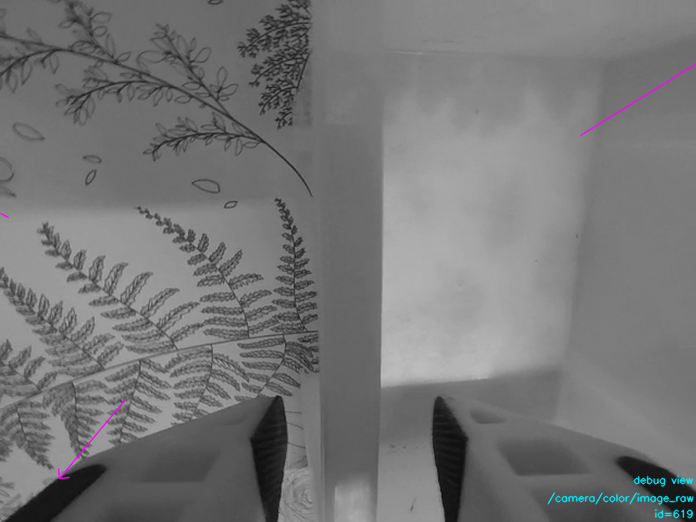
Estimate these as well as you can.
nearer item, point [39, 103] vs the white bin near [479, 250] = point [39, 103]
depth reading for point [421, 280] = 16 centimeters
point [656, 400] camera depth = 14 centimeters
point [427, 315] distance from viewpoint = 16 centimeters
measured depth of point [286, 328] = 15 centimeters
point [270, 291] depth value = 15 centimeters
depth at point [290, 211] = 14 centimeters
